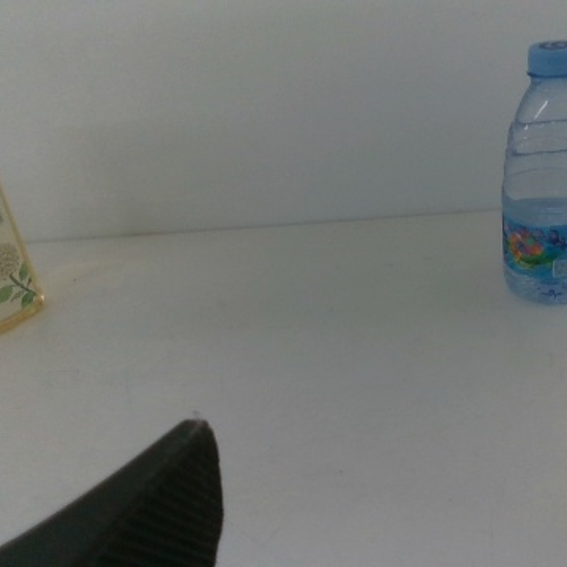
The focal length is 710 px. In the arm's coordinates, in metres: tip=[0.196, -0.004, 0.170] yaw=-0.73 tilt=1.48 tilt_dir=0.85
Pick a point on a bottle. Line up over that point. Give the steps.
Bottle: at (553, 188)
Spot straight below the gripper: below the image
Offset right in the image ~ 0.085 m
Offset up in the image ~ 0.341 m
Image right, in the arm's axes = (cos(yaw), sin(yaw)) = (cos(-0.73), sin(-0.73)) = (0.745, -0.667)
Image up, in the arm's axes = (-sin(yaw), cos(yaw)) = (0.667, 0.745)
Move = offset right * image right + offset up * image up = 0.085 * (0.745, -0.667) + 0.341 * (0.667, 0.745) = (0.291, 0.197) m
Goal = tip + move = (0.196, -0.004) + (0.291, 0.197) = (0.487, 0.193) m
Distance to move = sqrt(0.291**2 + 0.197**2) = 0.351 m
Already lined up (within 0.02 m)? 0.351 >= 0.02, so no
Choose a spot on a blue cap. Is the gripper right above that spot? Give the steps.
Blue cap: at (553, 55)
Spot straight below the gripper: below the image
Offset right in the image ~ 0.088 m
Offset up in the image ~ 0.352 m
Image right, in the arm's axes = (cos(yaw), sin(yaw)) = (cos(-0.73), sin(-0.73)) = (0.745, -0.667)
Image up, in the arm's axes = (-sin(yaw), cos(yaw)) = (0.667, 0.745)
Move = offset right * image right + offset up * image up = 0.088 * (0.745, -0.667) + 0.352 * (0.667, 0.745) = (0.300, 0.204) m
Goal = tip + move = (0.196, -0.004) + (0.300, 0.204) = (0.496, 0.200) m
Distance to move = sqrt(0.300**2 + 0.204**2) = 0.363 m
Lined up (within 0.02 m)? 0.363 >= 0.02, so no
